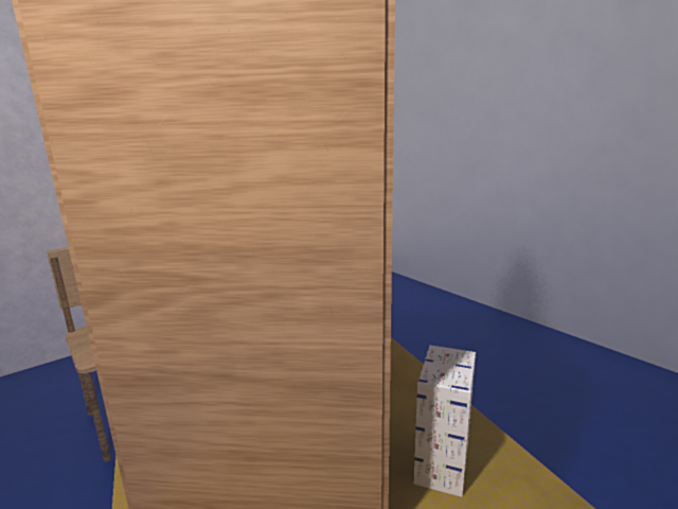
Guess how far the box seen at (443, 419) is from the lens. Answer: 55.4 cm.
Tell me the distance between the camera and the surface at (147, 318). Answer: 44.3 cm.
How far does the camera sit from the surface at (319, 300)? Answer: 42.1 cm.
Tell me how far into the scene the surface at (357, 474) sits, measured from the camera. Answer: 48.5 cm.
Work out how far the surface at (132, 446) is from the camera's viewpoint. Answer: 49.8 cm.
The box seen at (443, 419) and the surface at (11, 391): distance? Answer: 263.8 cm.
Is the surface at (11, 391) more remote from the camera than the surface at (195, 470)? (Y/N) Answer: Y.
